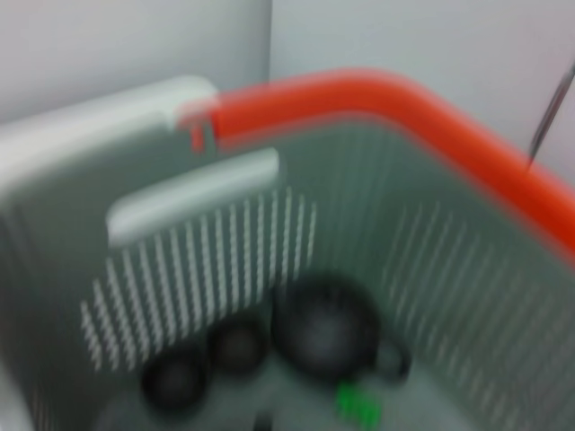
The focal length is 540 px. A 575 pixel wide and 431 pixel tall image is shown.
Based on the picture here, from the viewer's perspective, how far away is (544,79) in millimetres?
328

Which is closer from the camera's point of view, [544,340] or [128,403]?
[544,340]

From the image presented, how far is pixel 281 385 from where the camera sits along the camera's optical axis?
15.68 inches

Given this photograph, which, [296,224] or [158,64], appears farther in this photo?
[158,64]

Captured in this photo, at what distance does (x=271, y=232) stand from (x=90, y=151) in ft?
0.50

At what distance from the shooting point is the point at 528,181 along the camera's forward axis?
0.924 ft

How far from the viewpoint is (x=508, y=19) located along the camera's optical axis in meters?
0.34

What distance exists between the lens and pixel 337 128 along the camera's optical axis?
0.34 meters

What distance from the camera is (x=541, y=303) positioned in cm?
29.7

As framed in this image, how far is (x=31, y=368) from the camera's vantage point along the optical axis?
27.6 centimetres

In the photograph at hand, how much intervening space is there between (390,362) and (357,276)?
0.07m

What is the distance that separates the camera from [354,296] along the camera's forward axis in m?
0.39

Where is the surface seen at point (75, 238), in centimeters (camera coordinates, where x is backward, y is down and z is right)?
(-29.2, 1.1, -11.5)

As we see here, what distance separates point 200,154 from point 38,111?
396mm

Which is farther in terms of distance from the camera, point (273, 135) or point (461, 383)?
point (461, 383)

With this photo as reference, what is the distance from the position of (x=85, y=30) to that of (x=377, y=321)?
0.44m

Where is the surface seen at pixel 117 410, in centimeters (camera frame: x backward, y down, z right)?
(-37.8, 13.3, -12.1)

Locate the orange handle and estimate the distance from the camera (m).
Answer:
(377, 94), 0.329 m
